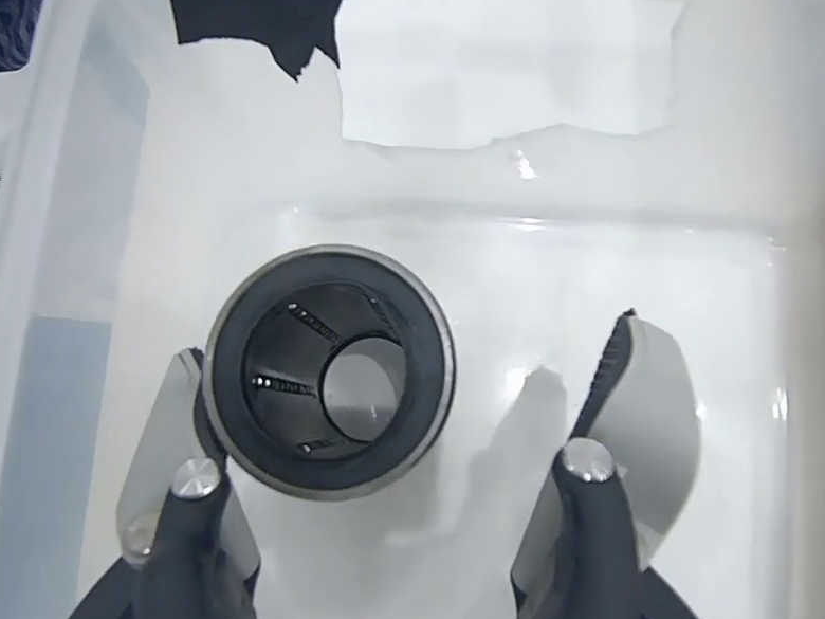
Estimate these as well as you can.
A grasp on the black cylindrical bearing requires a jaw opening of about 50 mm.
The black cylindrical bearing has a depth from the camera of 168 mm.
